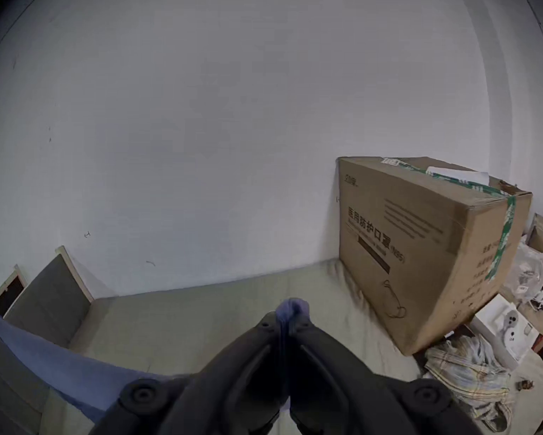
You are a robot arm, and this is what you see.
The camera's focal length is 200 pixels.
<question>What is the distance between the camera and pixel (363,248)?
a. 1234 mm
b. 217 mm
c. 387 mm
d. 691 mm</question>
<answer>d</answer>
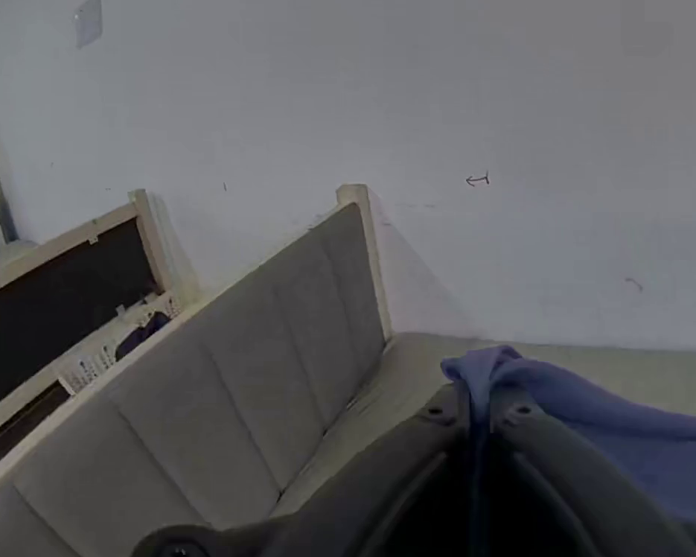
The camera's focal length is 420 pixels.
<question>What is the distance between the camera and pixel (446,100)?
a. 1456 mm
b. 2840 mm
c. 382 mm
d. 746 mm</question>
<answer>d</answer>
